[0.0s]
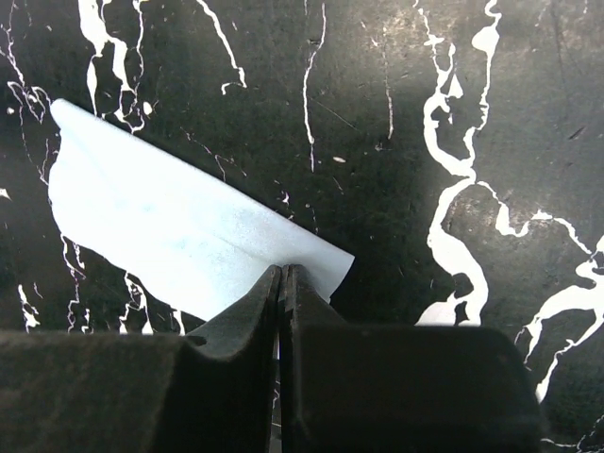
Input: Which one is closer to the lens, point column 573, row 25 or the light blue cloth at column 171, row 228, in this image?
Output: Point column 573, row 25.
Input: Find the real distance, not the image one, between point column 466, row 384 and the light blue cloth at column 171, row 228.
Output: 0.149 m.
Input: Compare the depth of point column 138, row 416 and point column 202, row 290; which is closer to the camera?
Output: Point column 138, row 416.
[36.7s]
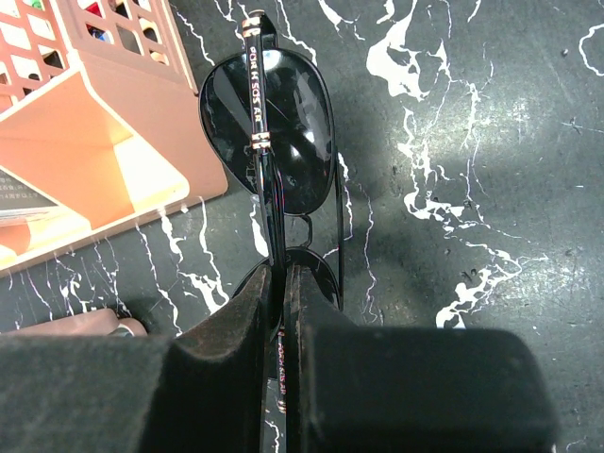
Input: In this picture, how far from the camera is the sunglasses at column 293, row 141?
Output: 0.136 m.
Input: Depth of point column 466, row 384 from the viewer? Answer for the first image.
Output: 0.031 m.
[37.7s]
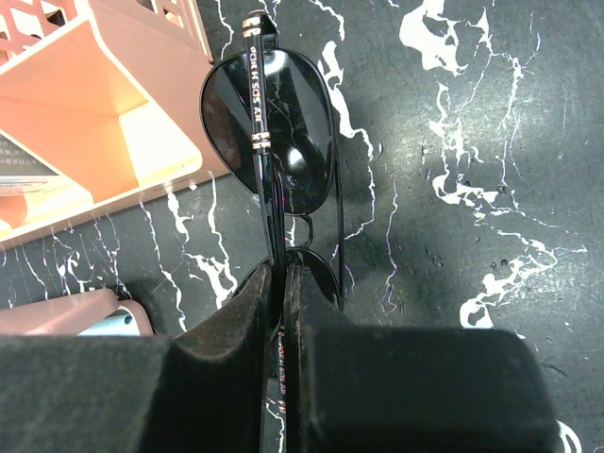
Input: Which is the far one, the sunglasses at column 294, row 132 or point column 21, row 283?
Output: Point column 21, row 283.
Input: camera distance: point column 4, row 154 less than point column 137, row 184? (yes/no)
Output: Yes.
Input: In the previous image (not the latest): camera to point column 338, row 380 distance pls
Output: 0.034 m.
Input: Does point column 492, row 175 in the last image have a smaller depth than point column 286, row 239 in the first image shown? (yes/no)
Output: No.
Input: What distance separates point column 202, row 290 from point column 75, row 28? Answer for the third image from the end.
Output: 0.117 m.
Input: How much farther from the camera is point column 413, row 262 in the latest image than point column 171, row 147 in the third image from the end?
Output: 0.053 m.
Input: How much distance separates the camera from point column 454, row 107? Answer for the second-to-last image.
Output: 0.192 m.
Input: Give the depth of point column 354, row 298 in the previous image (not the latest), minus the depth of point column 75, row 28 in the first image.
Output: 0.082 m.
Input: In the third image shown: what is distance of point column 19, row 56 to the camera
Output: 0.159 m.
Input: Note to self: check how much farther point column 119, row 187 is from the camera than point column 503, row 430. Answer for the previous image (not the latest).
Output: 0.236 m.
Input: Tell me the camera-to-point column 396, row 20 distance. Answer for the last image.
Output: 0.187 m.
